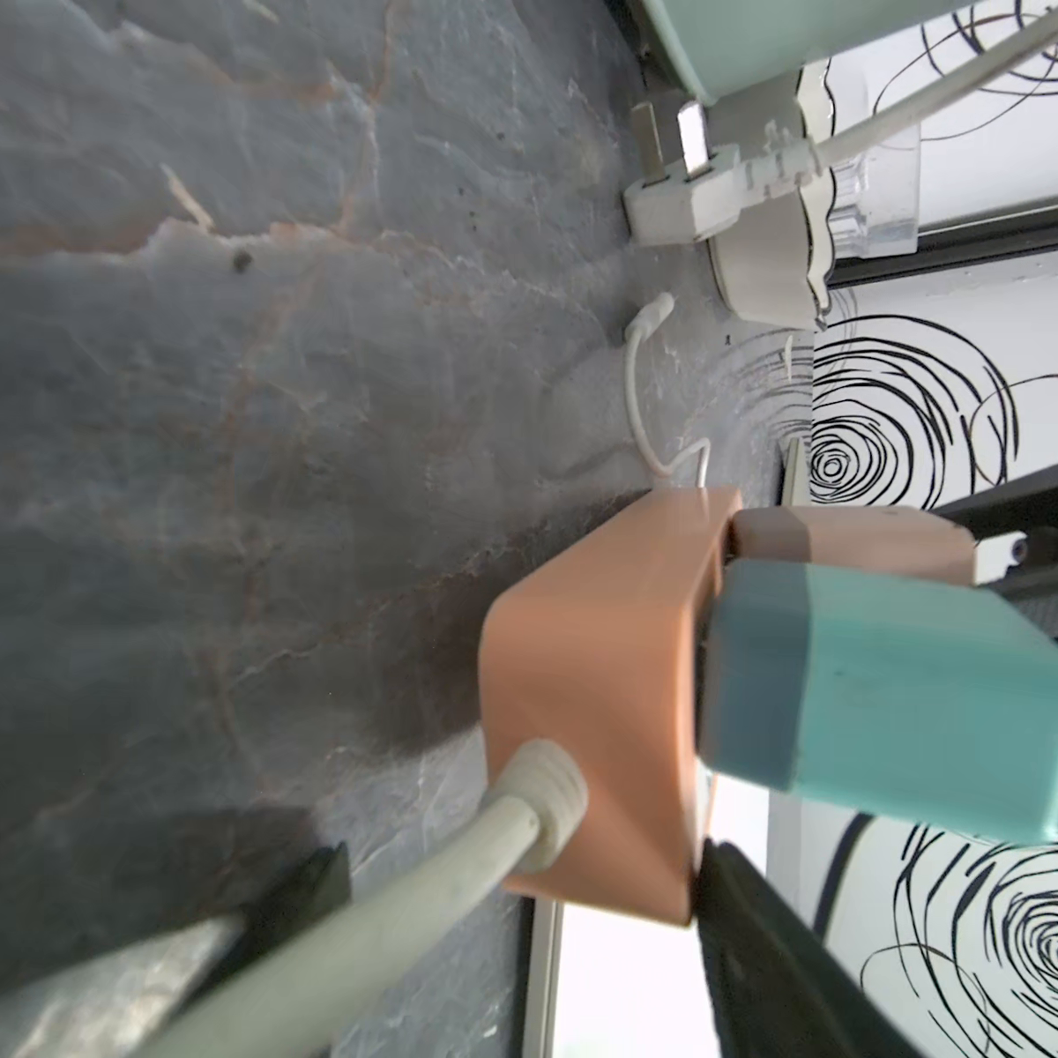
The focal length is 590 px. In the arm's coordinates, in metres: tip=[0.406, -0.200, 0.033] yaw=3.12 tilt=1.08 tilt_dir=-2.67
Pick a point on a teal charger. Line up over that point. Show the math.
Teal charger: pixel (894, 695)
Where the gripper would land: (517, 871)
Gap right in the picture ≈ 0.015 m
Gap up in the picture ≈ 0.030 m
Picture right, in the arm's axes = (cos(yaw), sin(yaw)) = (cos(3.12), sin(3.12)) = (-1.000, 0.022)
Picture up, in the arm's axes = (-sin(yaw), cos(yaw)) = (-0.022, -1.000)
Move = gap right × picture right + gap up × picture up = 0.015 × (-1.000, 0.022) + 0.030 × (-0.022, -1.000) = (-0.016, -0.030) m
Target = tip + move = (0.406, -0.200) + (-0.016, -0.030) = (0.390, -0.230) m
Distance to move = √((-0.016)² + (-0.030)²) = 0.034 m
Lined up before the move (within 0.02 m)? 0.034 ≥ 0.02, so no
